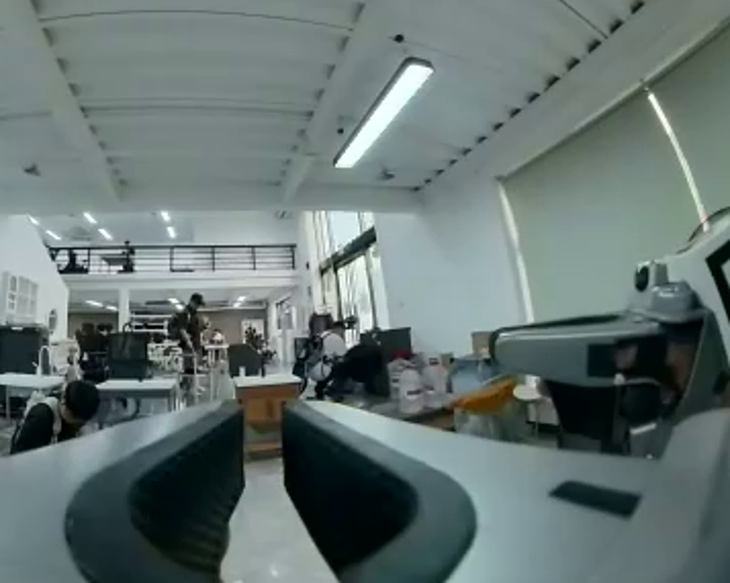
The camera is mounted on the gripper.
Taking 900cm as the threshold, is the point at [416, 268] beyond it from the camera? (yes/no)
No
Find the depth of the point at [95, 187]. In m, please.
2.325m
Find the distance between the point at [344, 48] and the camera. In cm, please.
161.6cm
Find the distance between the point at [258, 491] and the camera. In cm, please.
211.4cm
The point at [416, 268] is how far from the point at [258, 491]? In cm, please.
341.6cm
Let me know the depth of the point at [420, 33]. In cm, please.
163.7cm
